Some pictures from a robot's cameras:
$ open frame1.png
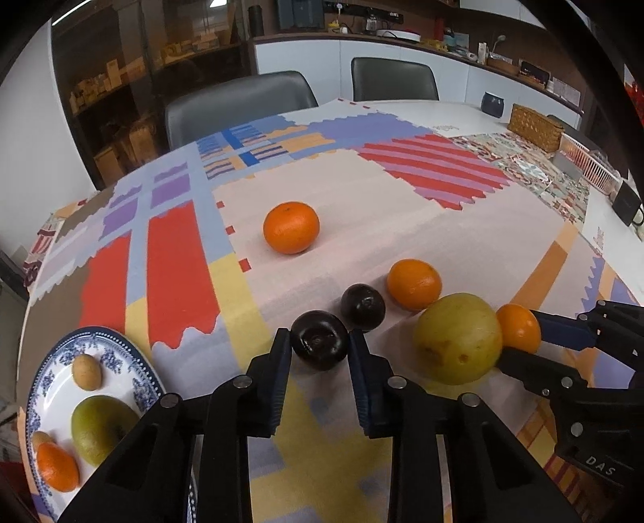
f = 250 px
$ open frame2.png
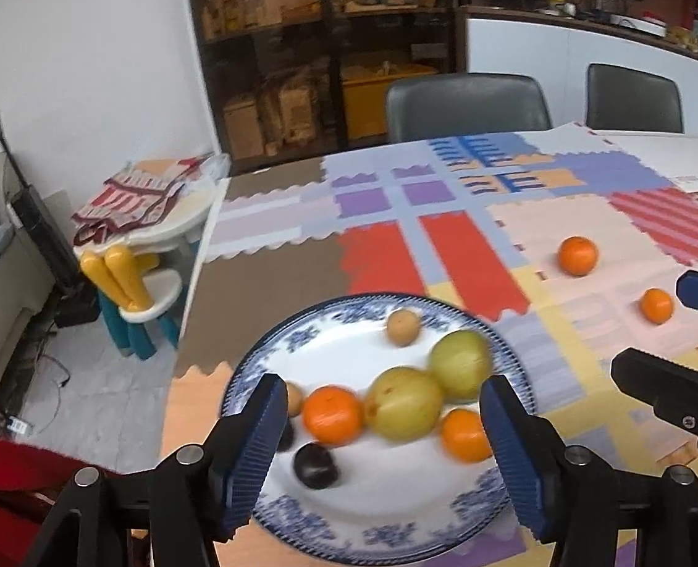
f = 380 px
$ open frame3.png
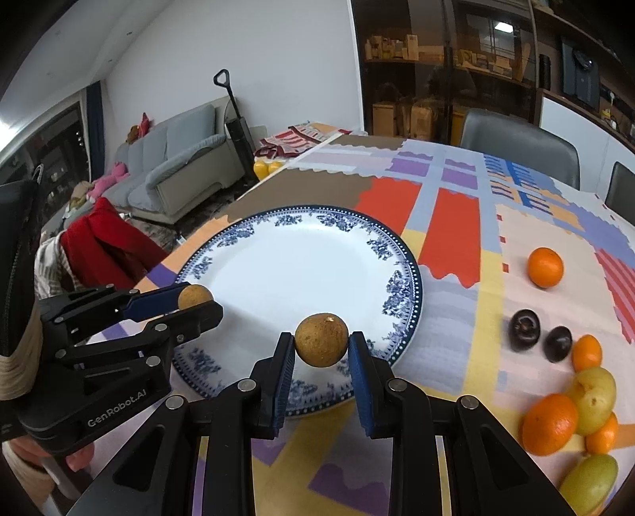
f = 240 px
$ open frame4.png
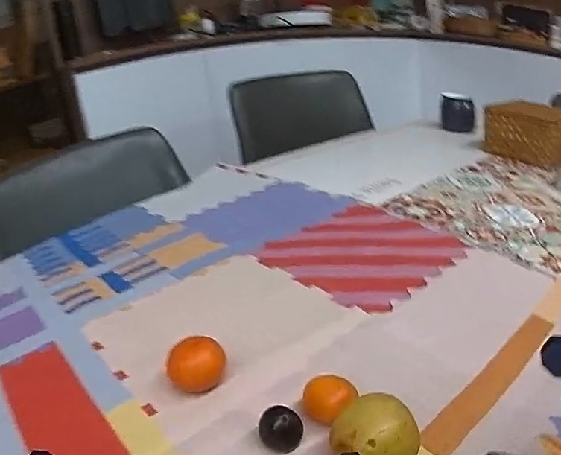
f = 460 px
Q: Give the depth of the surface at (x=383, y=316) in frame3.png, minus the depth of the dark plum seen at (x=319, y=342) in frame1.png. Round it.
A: 0.05 m
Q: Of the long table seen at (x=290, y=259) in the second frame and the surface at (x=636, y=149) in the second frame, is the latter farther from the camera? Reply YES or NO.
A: YES
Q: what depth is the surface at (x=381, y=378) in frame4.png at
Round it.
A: about 0.30 m
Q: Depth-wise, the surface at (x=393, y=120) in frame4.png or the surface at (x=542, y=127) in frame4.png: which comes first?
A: the surface at (x=542, y=127) in frame4.png
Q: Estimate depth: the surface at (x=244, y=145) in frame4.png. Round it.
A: about 0.99 m
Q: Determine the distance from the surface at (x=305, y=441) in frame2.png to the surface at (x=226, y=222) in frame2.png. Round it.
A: about 0.35 m
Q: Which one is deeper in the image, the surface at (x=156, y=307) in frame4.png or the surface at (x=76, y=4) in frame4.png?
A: the surface at (x=76, y=4) in frame4.png
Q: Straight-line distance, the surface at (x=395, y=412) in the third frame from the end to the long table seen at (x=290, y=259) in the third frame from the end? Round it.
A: about 0.24 m
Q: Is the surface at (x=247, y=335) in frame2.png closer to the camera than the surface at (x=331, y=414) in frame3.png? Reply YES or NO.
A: NO
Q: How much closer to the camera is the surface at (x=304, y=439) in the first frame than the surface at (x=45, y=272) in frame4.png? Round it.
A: 0.39 m
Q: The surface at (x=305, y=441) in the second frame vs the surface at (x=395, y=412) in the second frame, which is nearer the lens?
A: the surface at (x=395, y=412) in the second frame
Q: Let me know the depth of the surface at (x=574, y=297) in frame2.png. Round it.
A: about 0.31 m
